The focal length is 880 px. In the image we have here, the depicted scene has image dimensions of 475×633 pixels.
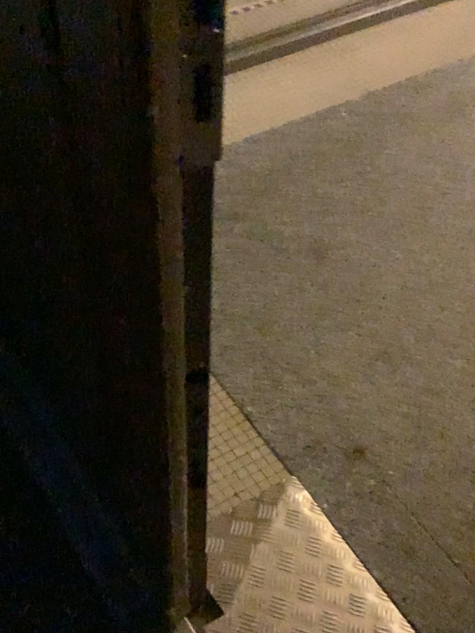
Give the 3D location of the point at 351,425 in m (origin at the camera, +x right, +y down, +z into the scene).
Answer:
(0.22, 0.21, 1.69)

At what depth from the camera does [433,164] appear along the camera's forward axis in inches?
88.6

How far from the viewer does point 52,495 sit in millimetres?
1492

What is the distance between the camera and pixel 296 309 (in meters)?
1.89

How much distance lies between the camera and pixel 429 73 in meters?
2.54

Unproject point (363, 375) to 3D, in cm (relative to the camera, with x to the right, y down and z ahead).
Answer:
(26, 12, 178)

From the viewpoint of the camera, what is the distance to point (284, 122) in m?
2.34

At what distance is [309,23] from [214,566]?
6.05ft

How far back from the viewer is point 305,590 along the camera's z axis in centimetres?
144

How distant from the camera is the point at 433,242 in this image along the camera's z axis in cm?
205

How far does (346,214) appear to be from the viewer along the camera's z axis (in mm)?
2107

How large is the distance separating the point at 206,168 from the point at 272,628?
0.89 metres

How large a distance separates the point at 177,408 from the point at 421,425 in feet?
2.85

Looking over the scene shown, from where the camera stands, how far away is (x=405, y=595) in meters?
1.45

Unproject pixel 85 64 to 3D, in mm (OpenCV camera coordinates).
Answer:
(-124, -206, 722)
